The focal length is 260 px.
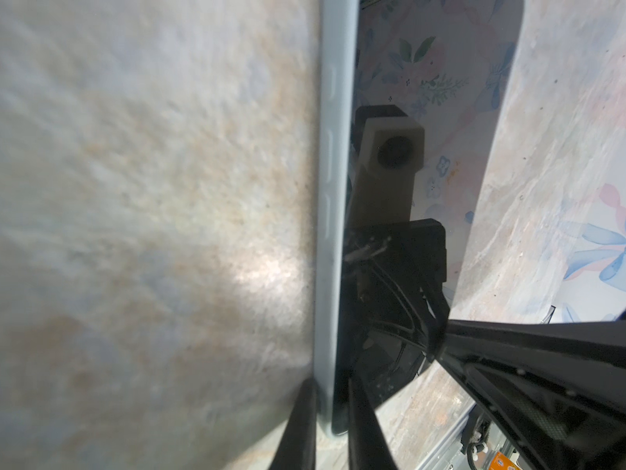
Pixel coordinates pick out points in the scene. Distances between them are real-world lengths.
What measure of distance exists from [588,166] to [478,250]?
26.9 cm

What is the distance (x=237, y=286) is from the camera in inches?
2.56

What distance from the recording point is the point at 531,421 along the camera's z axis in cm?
10.1

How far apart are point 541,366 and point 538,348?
0.012 meters

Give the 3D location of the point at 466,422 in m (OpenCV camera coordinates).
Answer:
(0.190, 0.218, 0.308)

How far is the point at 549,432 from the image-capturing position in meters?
0.099

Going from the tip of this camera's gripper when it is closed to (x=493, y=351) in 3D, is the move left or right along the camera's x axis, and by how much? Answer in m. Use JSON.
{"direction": "right", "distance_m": 0.069}

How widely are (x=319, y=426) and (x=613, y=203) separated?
669 millimetres

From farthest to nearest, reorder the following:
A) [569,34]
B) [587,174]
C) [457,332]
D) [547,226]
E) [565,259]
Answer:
[565,259] → [587,174] → [547,226] → [569,34] → [457,332]

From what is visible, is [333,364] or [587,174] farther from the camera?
[587,174]

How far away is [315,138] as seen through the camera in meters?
0.065

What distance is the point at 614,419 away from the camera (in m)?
0.078

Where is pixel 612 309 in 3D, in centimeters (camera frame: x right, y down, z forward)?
(57.9, 13.3, 46.4)

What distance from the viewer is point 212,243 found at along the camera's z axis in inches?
2.30

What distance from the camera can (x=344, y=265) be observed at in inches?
3.11

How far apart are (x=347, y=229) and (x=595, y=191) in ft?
1.738

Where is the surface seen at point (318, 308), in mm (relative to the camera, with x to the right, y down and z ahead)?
(2, 22, 82)

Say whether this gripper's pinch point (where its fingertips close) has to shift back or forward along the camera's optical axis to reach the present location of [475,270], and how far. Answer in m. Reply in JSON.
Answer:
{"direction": "forward", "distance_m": 0.071}

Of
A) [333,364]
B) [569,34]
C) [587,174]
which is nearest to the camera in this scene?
[333,364]

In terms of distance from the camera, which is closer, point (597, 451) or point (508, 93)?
point (597, 451)

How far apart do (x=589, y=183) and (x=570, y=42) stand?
29.1 centimetres

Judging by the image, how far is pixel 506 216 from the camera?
168mm

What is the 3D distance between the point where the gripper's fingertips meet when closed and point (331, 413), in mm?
8

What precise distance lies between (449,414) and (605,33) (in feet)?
1.022

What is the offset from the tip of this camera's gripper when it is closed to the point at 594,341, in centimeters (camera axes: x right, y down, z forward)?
(10.4, -1.5, 0.1)

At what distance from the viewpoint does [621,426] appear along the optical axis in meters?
0.077

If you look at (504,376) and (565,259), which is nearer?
(504,376)
